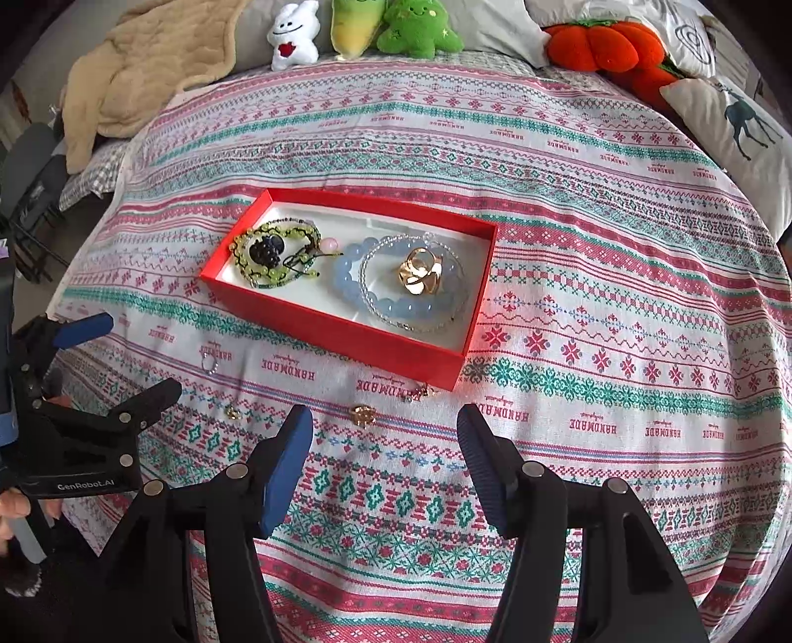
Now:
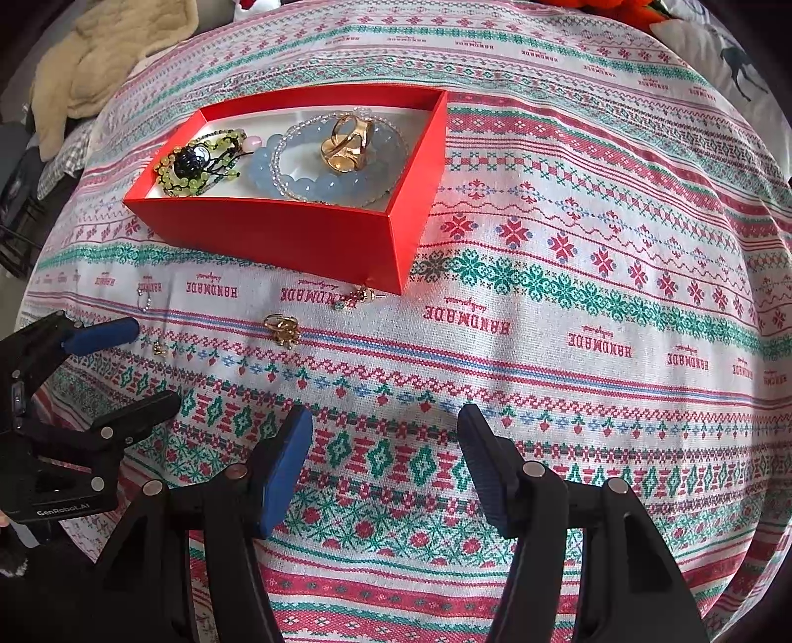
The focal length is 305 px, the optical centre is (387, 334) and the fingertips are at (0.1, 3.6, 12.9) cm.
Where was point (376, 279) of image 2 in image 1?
[435, 380]
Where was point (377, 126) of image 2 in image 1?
[444, 257]
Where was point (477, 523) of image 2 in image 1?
[501, 552]
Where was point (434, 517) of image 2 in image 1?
[473, 548]
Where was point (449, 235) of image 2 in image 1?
[489, 345]
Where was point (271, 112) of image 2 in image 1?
[340, 211]
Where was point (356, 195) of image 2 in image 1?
[428, 319]
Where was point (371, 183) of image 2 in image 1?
[440, 310]
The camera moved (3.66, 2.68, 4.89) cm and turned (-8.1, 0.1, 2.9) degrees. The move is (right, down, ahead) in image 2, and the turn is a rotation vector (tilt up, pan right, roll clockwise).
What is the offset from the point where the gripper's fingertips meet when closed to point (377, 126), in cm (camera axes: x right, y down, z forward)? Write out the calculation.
In image 1: (444, 257)
Lens distortion: too large to triangulate
Depth by eye ≈ 13.1 cm
Right of the camera ≈ -0.5 cm
Down from the camera ≈ -10.7 cm
Offset = (right, down, depth) − fingertips = (-0.5, -10.7, 13.1) − (0.1, 3.6, 12.9) = (-0.6, -14.3, 0.2) cm
Would the fingertips close on that exact spot? no
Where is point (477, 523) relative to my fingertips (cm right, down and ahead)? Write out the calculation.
In image 1: (501, 552)
Lens distortion: too large to triangulate
Depth by eye ≈ 11.0 cm
Right of the camera ≈ 3.9 cm
Down from the camera ≈ 8.3 cm
Offset = (right, down, depth) − fingertips = (3.9, 8.3, 11.0) − (0.1, 3.6, 12.9) = (3.8, 4.7, -1.9) cm
Would the fingertips close on that exact spot? no
